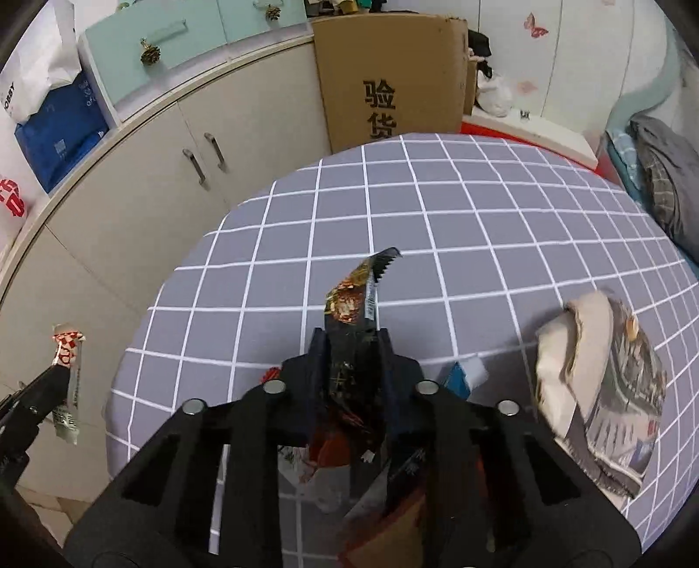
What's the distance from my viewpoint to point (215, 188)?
Close to 0.612 meters.
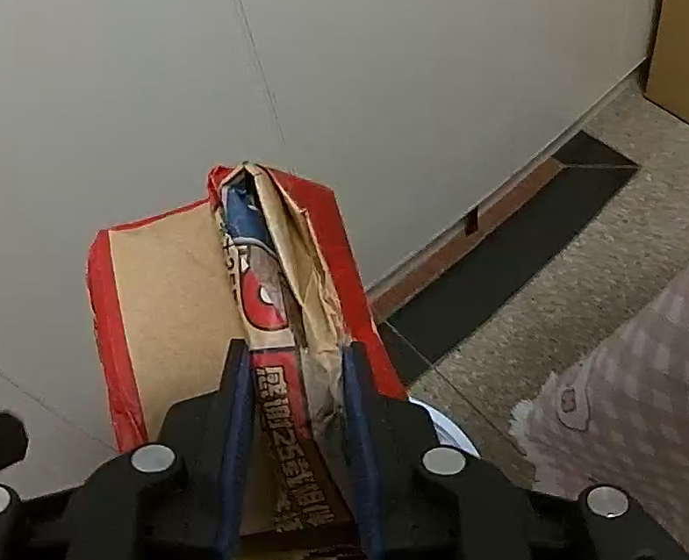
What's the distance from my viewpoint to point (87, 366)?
Close to 0.542 meters.
